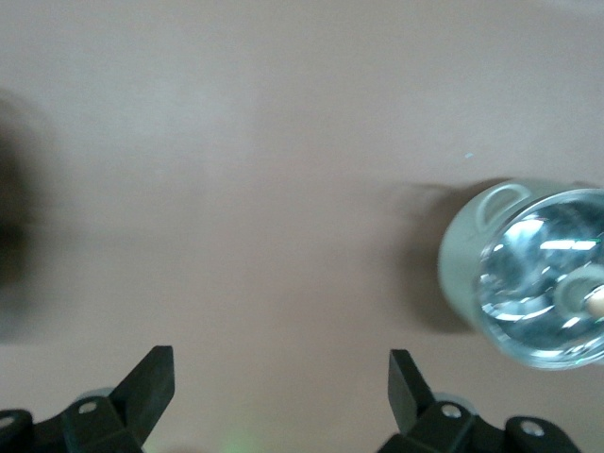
In this picture, how far from the camera is the surface at (452, 424)? Reply in plain English. Measured from the camera, the surface at (452, 424) is 99 millimeters away.
In this picture, how far from the camera is the surface at (158, 205)? Reply in plain English. Measured from the camera, the surface at (158, 205) is 563 millimeters away.
In this picture, how far from the camera is the surface at (375, 182)? Reply in plain English. Measured from the camera, the surface at (375, 182) is 563 millimeters away.
In this picture, how far from the camera is the surface at (489, 287)? Reply in plain English. Measured from the camera, the surface at (489, 287) is 500 millimeters away.
In this picture, how far from the camera is the surface at (286, 17)? Reply in plain English. Measured from the camera, the surface at (286, 17) is 515 millimeters away.
